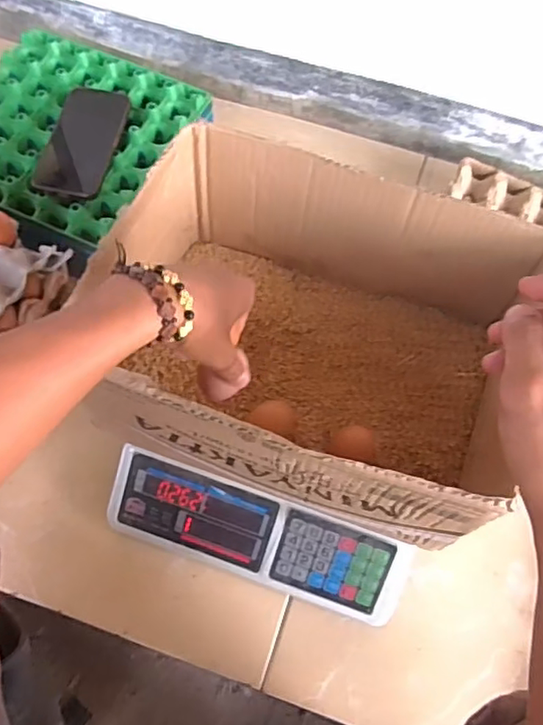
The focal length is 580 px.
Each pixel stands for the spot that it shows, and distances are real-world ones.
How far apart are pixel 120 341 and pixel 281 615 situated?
0.415m

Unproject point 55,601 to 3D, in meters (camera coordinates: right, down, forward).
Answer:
(-0.237, 0.262, 0.621)

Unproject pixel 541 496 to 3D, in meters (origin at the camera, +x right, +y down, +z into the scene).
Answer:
(0.133, 0.066, 0.282)

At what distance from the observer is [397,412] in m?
0.582

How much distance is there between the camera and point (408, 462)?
0.560 m

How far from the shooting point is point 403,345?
61.4cm

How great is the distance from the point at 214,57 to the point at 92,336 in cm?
75.1

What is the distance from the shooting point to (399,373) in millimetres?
602

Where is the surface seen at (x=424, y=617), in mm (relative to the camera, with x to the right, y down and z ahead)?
(164, 273, 607)

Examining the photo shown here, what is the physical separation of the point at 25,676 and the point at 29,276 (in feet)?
1.335

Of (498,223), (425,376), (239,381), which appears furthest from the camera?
(425,376)

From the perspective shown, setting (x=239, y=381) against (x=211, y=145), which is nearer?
(x=239, y=381)

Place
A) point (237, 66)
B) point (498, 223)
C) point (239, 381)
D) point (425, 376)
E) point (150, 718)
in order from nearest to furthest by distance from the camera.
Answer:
point (239, 381) < point (498, 223) < point (425, 376) < point (150, 718) < point (237, 66)

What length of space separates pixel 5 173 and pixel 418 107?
23.26 inches

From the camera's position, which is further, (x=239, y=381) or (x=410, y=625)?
(x=410, y=625)

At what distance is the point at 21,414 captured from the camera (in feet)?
0.959

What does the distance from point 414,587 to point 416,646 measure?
61 millimetres

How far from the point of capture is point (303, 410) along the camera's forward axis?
578 millimetres

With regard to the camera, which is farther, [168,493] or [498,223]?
[168,493]

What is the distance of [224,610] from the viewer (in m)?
0.621

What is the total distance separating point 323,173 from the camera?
1.791ft

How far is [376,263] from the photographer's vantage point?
629 mm

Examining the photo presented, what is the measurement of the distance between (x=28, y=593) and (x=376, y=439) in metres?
0.415
